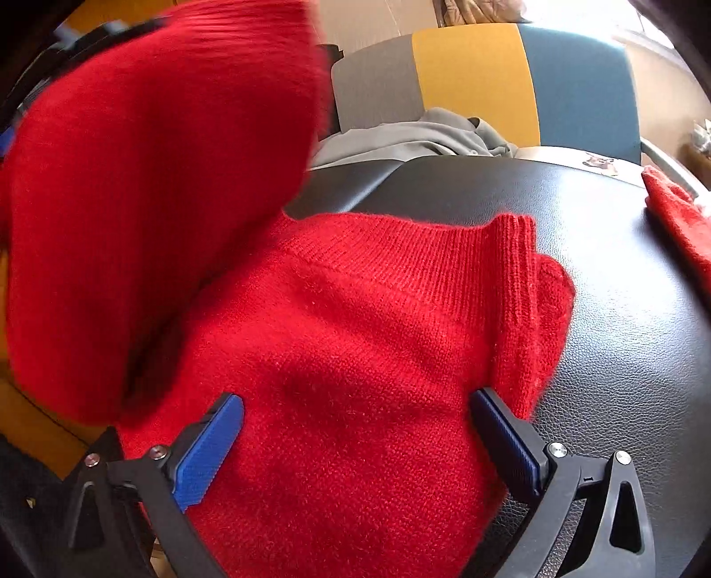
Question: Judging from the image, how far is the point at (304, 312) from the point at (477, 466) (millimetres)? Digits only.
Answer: 111

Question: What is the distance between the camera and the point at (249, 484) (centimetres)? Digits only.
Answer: 9.3

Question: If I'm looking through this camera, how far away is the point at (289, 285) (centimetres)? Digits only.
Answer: 15.6

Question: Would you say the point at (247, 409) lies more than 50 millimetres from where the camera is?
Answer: Yes.

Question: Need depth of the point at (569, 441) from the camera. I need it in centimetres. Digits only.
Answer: 9.0

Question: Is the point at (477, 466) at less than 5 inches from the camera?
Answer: Yes.

